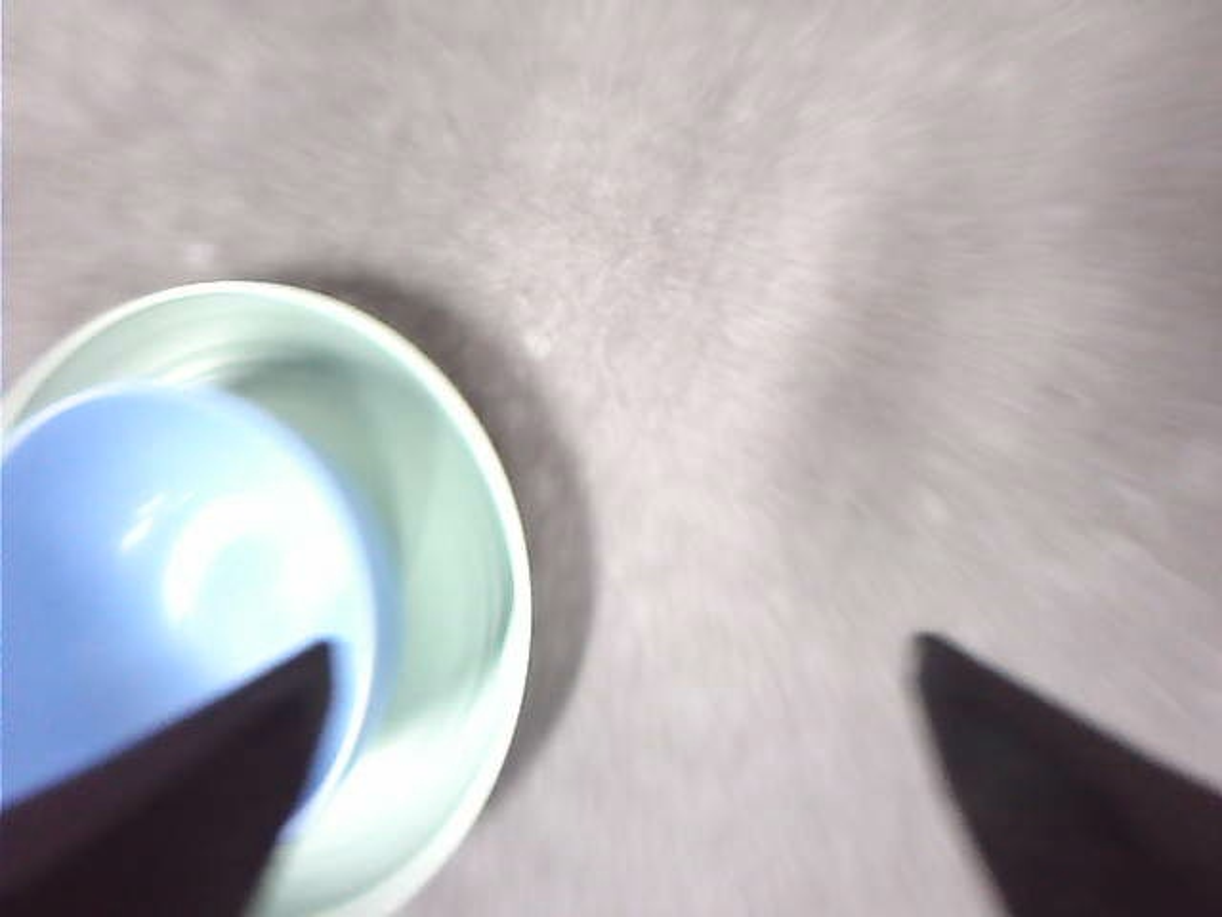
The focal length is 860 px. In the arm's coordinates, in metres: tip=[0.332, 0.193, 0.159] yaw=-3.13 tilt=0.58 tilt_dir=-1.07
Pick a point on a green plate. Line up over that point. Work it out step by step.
Green plate: pixel (294, 352)
Where the gripper would land: (754, 618)
Error right in the picture ≈ -0.145 m
Error up in the picture ≈ 0.081 m
Picture right, in the arm's axes = (cos(yaw), sin(yaw)) = (cos(-3.13), sin(-3.13)) = (-1.000, -0.012)
Picture up, in the arm's axes = (-sin(yaw), cos(yaw)) = (0.012, -1.000)
Move = error right × picture right + error up × picture up = -0.145 × (-1.000, -0.012) + 0.081 × (0.012, -1.000) = (0.146, -0.079) m
Target = tip + move = (0.332, 0.193) + (0.146, -0.079) = (0.478, 0.114) m
Distance to move = √(0.146² + (-0.079)²) = 0.166 m
Lined up before the move (within 0.02 m)? 0.166 ≥ 0.02, so no
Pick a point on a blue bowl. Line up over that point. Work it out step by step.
Blue bowl: pixel (184, 545)
Where the gripper would land: (754, 618)
Error right in the picture ≈ -0.172 m
Error up in the picture ≈ 0.018 m
Picture right, in the arm's axes = (cos(yaw), sin(yaw)) = (cos(-3.13), sin(-3.13)) = (-1.000, -0.012)
Picture up, in the arm's axes = (-sin(yaw), cos(yaw)) = (0.012, -1.000)
Move = error right × picture right + error up × picture up = -0.172 × (-1.000, -0.012) + 0.018 × (0.012, -1.000) = (0.172, -0.016) m
Target = tip + move = (0.332, 0.193) + (0.172, -0.016) = (0.504, 0.177) m
Distance to move = √(0.172² + (-0.016)²) = 0.173 m
Lined up before the move (within 0.02 m)? 0.173 ≥ 0.02, so no
